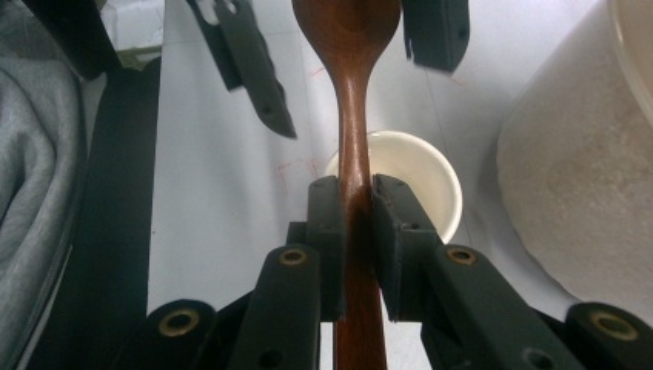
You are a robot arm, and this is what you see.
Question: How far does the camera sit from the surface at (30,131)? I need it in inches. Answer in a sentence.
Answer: The range from the camera to the surface at (30,131) is 10.0 inches.

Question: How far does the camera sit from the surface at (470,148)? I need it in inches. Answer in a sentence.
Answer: The range from the camera to the surface at (470,148) is 9.2 inches.

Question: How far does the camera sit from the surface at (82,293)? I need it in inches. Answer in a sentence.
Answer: The range from the camera to the surface at (82,293) is 9.9 inches.

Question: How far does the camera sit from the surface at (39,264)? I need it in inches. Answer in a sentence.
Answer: The range from the camera to the surface at (39,264) is 9.6 inches.

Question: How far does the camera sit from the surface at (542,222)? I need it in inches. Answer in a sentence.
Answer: The range from the camera to the surface at (542,222) is 6.4 inches.

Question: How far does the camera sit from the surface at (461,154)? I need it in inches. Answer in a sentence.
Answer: The range from the camera to the surface at (461,154) is 9.1 inches.

